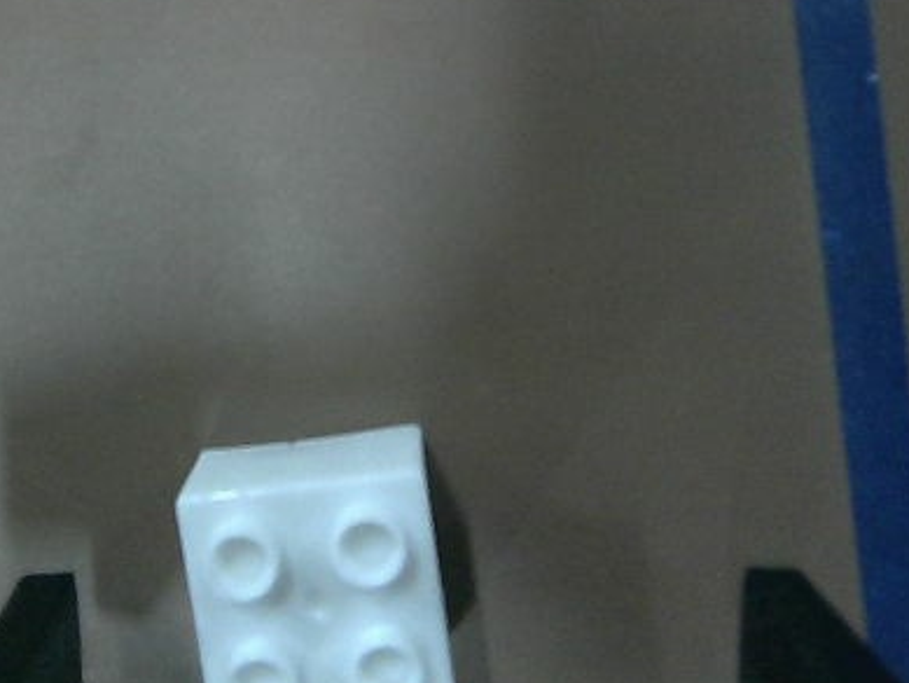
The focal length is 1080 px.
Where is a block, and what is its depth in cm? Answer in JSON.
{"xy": [311, 562], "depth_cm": 14.1}
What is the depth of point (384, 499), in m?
0.139
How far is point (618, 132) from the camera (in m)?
0.150
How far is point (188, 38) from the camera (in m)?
0.152
